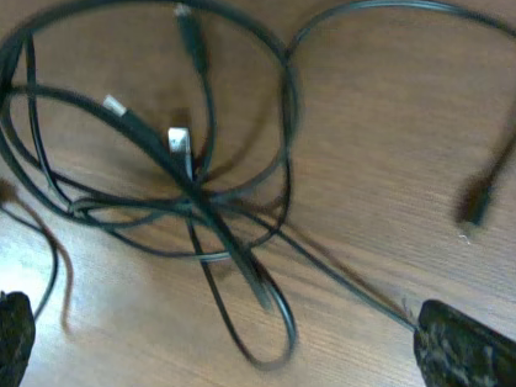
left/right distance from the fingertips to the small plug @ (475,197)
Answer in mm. It comes to 119 mm to the right.
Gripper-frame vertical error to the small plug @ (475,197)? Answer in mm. Move 20 mm down.
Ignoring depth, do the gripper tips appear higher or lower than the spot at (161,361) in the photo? The gripper tips are higher in the photo.
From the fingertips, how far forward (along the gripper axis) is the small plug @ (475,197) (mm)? About 97 mm, forward only.
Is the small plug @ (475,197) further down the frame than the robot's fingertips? No.
